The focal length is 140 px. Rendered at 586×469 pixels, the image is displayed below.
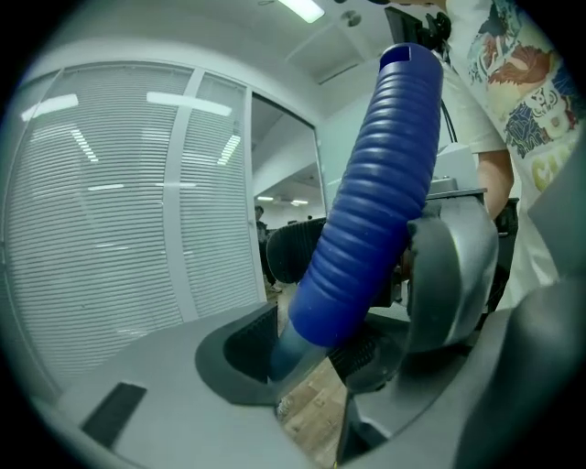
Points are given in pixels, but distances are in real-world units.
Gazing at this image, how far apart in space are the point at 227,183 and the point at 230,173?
73mm

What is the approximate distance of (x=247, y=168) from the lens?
884mm

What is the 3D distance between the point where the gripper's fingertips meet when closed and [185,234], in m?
0.784

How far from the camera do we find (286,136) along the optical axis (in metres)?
2.465

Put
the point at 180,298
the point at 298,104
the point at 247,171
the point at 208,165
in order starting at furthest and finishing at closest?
the point at 298,104, the point at 247,171, the point at 208,165, the point at 180,298

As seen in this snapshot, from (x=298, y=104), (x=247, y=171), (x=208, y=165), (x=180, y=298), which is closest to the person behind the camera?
(x=180, y=298)

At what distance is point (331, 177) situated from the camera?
146.8 centimetres

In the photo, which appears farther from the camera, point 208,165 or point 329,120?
point 329,120

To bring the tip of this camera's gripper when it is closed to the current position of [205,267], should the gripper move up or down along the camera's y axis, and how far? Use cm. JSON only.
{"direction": "down", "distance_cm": 13.3}

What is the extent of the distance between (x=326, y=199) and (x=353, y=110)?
1.049 m

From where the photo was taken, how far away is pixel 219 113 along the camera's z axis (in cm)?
72.0

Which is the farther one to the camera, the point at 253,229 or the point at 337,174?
the point at 337,174

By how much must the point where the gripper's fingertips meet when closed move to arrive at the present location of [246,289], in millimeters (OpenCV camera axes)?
(-335, 308, 727)

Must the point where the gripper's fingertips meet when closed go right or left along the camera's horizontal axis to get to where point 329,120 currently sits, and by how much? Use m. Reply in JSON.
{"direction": "right", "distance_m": 0.375}

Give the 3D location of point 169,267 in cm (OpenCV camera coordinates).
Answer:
(-64.2, 17.4, 54.4)

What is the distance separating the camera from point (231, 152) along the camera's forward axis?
2.631 ft

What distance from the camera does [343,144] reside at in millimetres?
1299

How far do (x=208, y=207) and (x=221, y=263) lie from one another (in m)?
0.332

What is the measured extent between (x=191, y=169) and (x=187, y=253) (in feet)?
1.555

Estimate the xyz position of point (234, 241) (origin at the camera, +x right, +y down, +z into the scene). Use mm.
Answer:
(-383, 48, 809)

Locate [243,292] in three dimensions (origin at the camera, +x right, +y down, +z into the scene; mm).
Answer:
(-346, 380, 816)

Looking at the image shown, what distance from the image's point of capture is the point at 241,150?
2.794ft

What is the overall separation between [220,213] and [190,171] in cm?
30.2

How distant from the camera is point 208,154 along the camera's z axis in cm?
69.8

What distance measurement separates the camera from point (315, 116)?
1.521m

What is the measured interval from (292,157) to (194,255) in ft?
7.876
